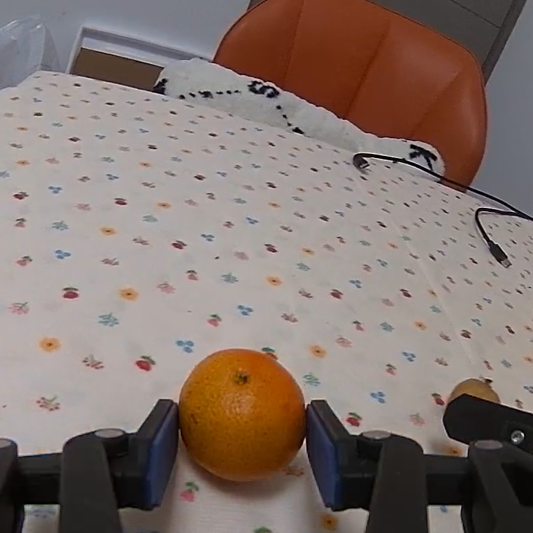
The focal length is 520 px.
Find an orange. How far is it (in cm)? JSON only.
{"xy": [241, 414], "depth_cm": 13.9}
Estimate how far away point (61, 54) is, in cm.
140.1
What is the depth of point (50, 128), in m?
0.320
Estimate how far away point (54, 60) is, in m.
1.330
